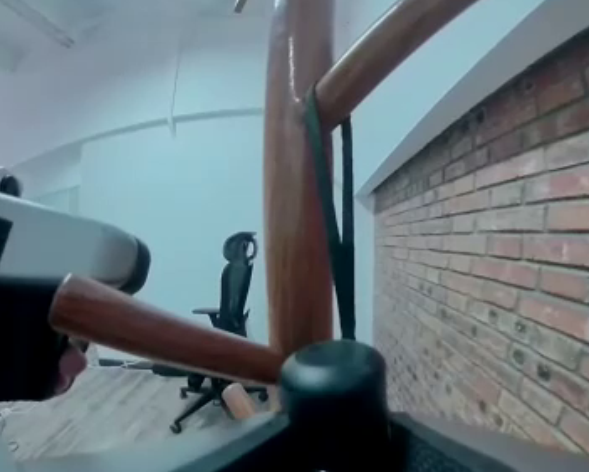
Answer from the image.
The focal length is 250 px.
farther item, pixel [224, 177] vs pixel [516, 103] = Pixel [224, 177]
measured depth of pixel [494, 372] = 426 millimeters
pixel [477, 167] z-depth = 578 millimeters
deeper object, pixel [391, 163] vs pixel [296, 338] = Pixel [391, 163]
measured depth of pixel [437, 262] = 793 millimeters
